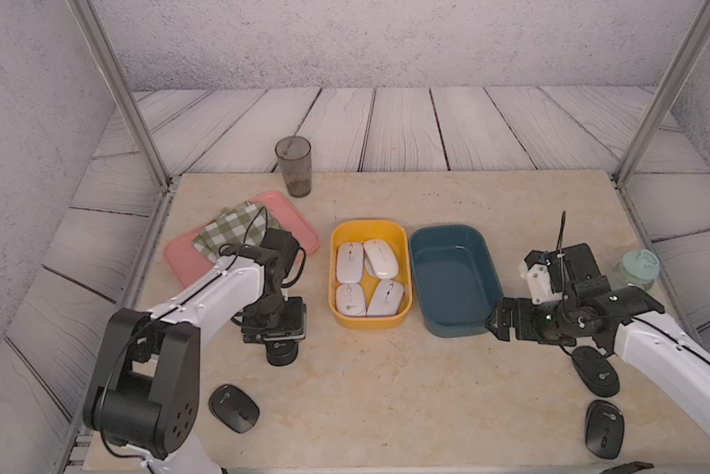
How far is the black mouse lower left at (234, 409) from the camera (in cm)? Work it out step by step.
Edge pixels: (215, 391), (253, 427)
True span ≈ 9.1 cm
Span in pixels = √((253 - 215)² + (427 - 391)²) = 52 px
Focal length ≈ 490 px
Distance = focal length · true span / span in pixels = 490 · 9.1 / 52 = 85.8 cm
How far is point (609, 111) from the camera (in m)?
1.135
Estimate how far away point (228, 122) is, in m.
1.154
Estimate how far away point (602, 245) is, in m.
1.101
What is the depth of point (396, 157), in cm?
123.3
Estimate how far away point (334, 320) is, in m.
0.961
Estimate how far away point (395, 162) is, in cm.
124.7
